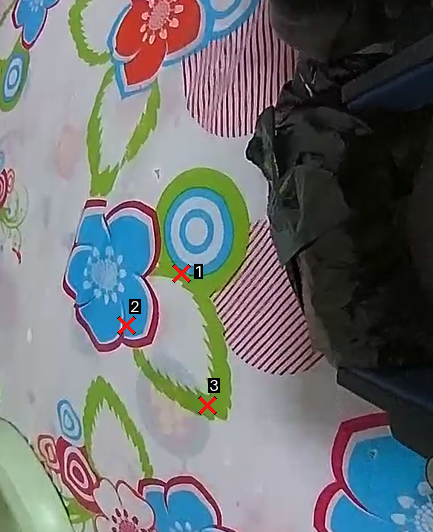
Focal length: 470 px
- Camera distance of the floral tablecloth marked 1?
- 0.191 m
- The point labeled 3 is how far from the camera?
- 0.186 m
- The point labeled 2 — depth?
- 0.219 m
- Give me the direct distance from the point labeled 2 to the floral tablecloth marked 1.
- 0.047 m
